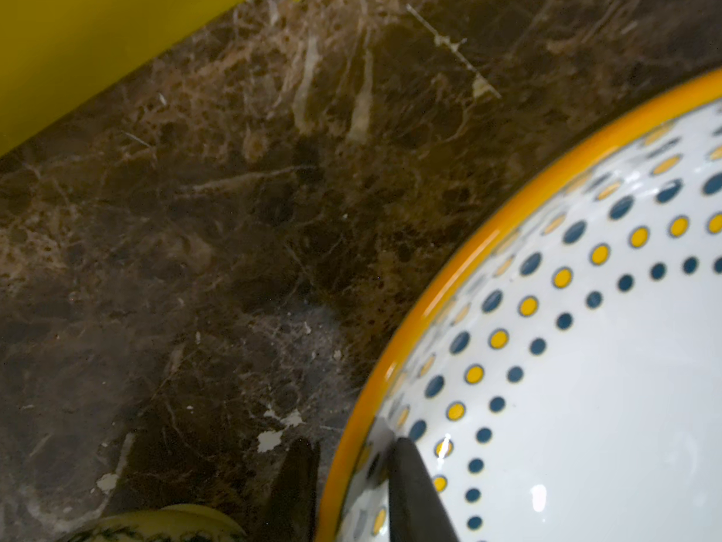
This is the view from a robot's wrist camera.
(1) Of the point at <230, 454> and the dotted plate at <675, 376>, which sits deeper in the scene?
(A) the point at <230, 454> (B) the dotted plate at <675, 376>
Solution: A
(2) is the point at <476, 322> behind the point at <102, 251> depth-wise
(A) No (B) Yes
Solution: A
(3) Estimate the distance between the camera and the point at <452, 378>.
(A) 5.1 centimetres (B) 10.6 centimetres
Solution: B
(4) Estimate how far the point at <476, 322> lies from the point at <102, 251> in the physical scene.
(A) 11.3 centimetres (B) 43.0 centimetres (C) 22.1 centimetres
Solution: A
